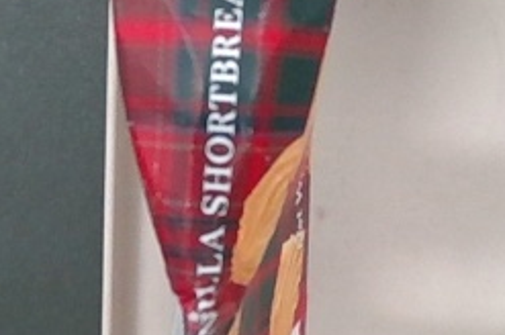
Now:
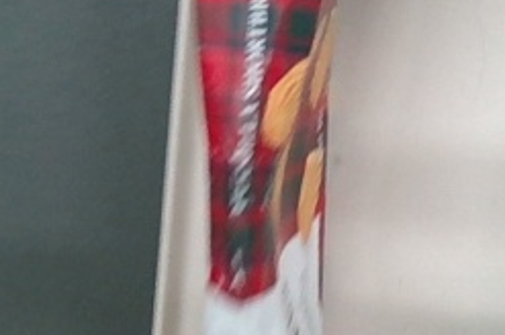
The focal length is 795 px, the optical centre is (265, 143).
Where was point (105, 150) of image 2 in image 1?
[29, 213]
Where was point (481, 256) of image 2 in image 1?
out of view
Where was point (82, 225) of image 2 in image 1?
[6, 308]
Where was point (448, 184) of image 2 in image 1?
[462, 241]
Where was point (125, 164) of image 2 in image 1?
[55, 230]
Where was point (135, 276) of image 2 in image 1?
out of view
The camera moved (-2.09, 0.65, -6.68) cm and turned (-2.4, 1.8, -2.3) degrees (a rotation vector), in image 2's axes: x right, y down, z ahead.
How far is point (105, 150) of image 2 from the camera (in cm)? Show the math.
Match in image 1: (29, 213)
Lens distortion: small
With the camera's turn undone = (29, 213) rotated by (2.4, -1.8, 2.3) degrees = (0, 170)
Disparity in x = 0 - 105 = -105 px
Pixels from centre = 0 - 265 = -265 px
Depth = (focal length * move right - pixels from centre * move ahead) / disparity = (795 * (-2.09) - (-265) * (-6.68)) / (-105) = (-1661.55 - 1770.2) / (-105) = -3431.75 / (-105) = 32.7 cm
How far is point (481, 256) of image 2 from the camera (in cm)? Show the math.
Match in image 1: out of view, so can't triangulate
Depth by eye ~ 32.7 cm
